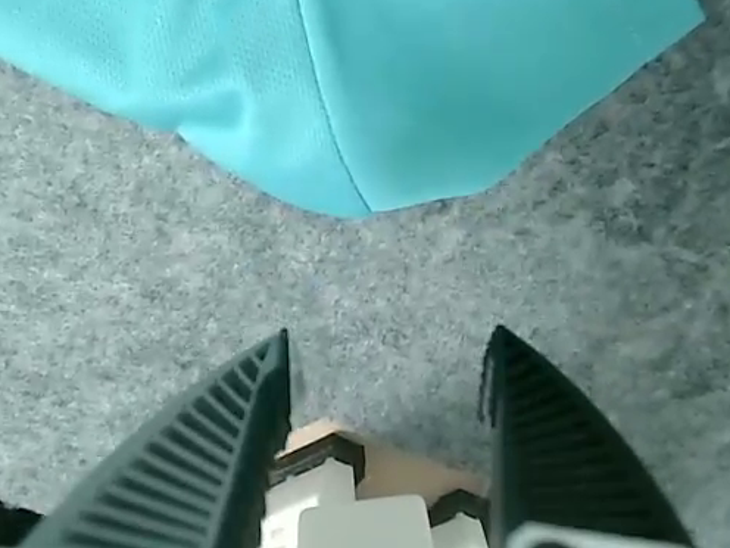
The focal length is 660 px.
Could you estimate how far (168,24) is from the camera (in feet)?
0.466

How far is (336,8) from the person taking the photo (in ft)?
0.486

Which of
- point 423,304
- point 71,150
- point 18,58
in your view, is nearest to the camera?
point 18,58

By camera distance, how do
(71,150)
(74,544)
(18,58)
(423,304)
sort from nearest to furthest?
(74,544)
(18,58)
(71,150)
(423,304)

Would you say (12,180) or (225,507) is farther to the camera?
(12,180)

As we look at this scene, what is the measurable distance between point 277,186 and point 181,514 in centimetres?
9.6

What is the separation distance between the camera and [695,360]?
224mm

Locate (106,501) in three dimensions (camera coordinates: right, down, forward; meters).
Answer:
(-0.033, 0.029, 0.086)

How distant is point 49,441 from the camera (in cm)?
22.1

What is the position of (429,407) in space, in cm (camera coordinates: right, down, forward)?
(2.1, 4.4, 22.3)

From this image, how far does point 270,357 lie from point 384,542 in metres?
0.114

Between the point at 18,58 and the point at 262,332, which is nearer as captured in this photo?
the point at 18,58

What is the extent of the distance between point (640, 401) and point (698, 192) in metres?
0.076

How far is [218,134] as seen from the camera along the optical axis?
6.19 inches

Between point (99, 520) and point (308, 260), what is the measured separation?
118 mm

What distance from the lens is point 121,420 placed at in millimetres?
219

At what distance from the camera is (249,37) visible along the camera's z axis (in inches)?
5.64

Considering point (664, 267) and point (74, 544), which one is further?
point (664, 267)

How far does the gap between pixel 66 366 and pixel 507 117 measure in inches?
5.99

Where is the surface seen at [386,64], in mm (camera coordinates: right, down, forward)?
(5, -50, 155)

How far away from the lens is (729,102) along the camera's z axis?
0.183 metres

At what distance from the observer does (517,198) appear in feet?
0.626

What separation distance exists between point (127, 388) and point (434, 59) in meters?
0.139
